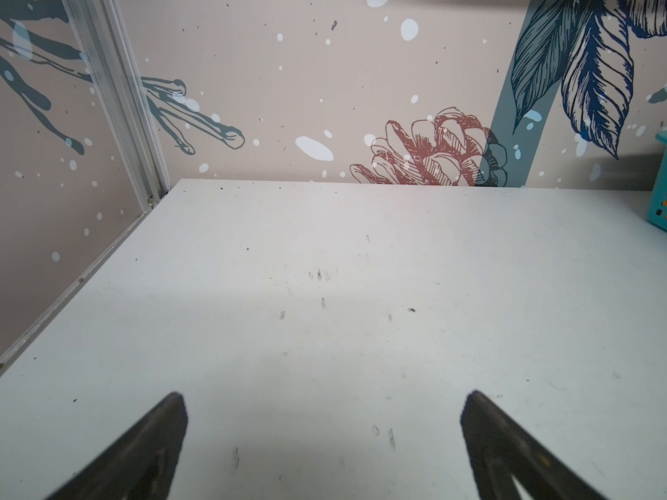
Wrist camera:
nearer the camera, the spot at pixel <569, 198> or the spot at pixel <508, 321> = spot at pixel <508, 321>
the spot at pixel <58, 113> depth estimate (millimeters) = 309
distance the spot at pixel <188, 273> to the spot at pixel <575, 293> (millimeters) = 403
